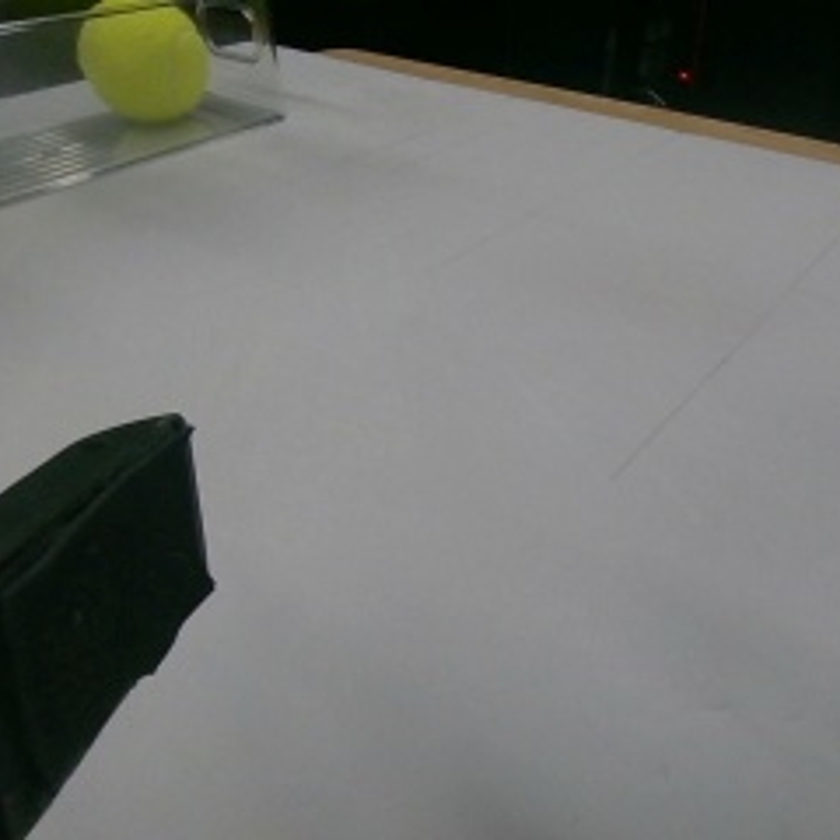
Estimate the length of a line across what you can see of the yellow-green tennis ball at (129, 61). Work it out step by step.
Actual size ≈ 6.4 cm
Opposite edges: (78, 61), (208, 61)
Size in pixels = 208 − 78 = 130 px
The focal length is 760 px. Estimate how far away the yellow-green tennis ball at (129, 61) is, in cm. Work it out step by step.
Distance = focal length × actual size / size in pixels = 760 × 6.4 / 130 = 37.4 cm
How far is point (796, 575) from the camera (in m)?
0.180
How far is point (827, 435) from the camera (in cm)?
22.1
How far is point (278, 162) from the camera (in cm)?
39.5
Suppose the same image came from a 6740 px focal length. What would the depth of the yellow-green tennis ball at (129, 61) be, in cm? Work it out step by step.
Distance = focal length × actual size / size in pixels = 6740 × 6.4 / 130 = 331.8 cm
